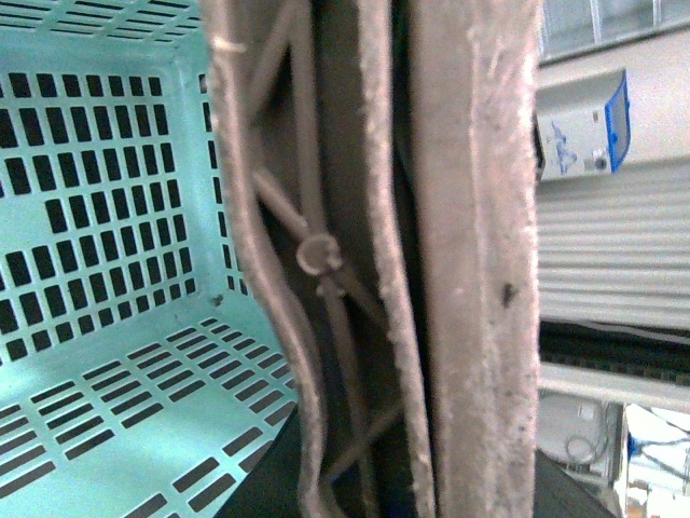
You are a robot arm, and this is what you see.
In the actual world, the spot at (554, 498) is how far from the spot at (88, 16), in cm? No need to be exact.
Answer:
29 centimetres.
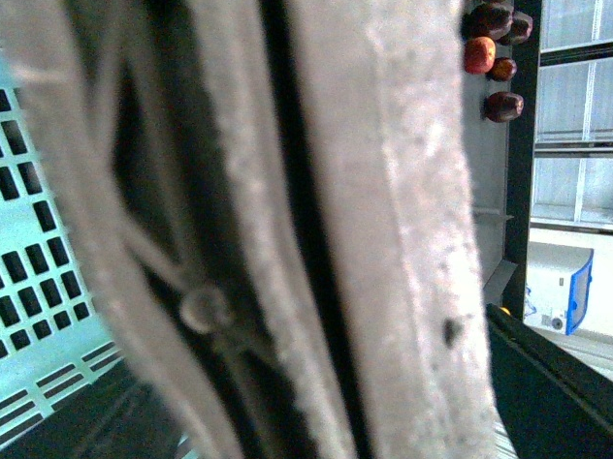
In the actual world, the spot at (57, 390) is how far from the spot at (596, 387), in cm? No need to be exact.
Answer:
32 centimetres.
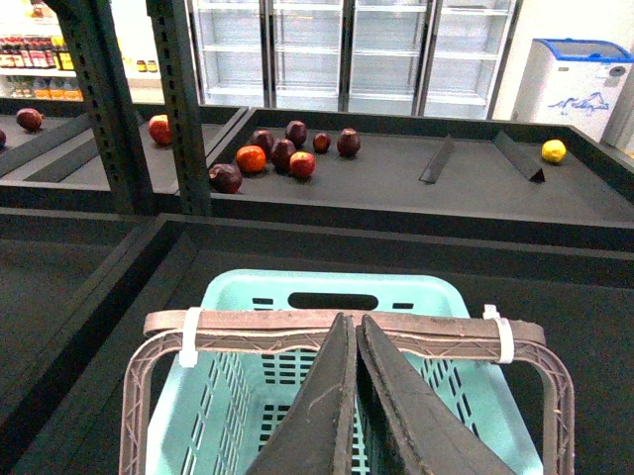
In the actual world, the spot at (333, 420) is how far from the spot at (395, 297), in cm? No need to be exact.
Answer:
40 centimetres.
